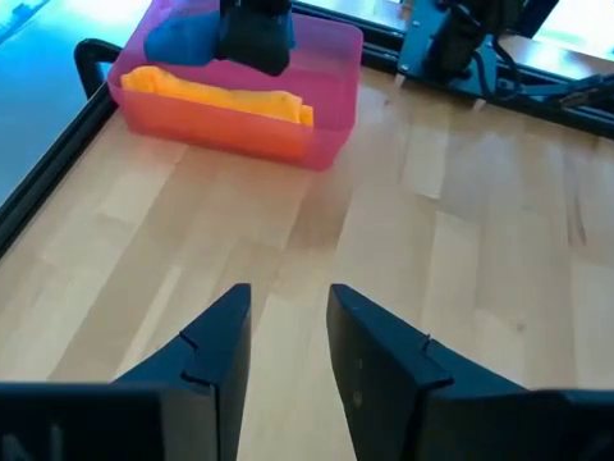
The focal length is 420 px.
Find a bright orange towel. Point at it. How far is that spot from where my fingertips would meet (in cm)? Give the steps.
Where the fingertips would meet: pixel (292, 307), depth ~ 11.0 cm
Bright orange towel: pixel (278, 104), depth ~ 43.8 cm
Forward = object depth - fingertip depth = 43.8 - 11.0 = 32.8 cm
Right of the fingertips ~ 1.5 cm
Down from the fingertips ~ -15.7 cm
Total distance = sqrt(forward**2 + right**2 + down**2) = sqrt(32.8**2 + 1.5**2 + (-15.7)**2) = 36.4 cm
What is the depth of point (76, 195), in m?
0.423
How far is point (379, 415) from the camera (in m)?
0.073
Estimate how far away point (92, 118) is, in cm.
46.2
